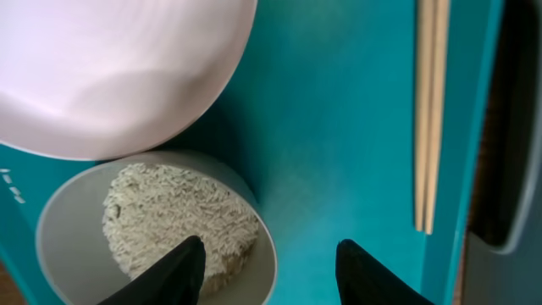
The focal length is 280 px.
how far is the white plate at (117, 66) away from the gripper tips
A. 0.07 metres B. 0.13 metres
B
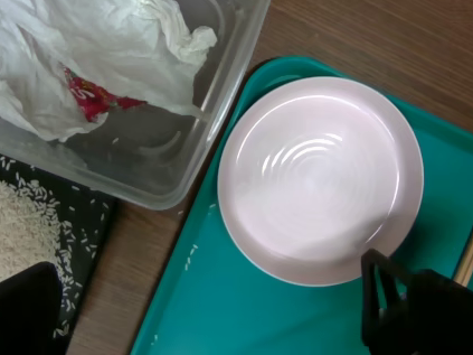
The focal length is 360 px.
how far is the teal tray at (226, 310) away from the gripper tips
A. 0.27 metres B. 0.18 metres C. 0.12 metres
A
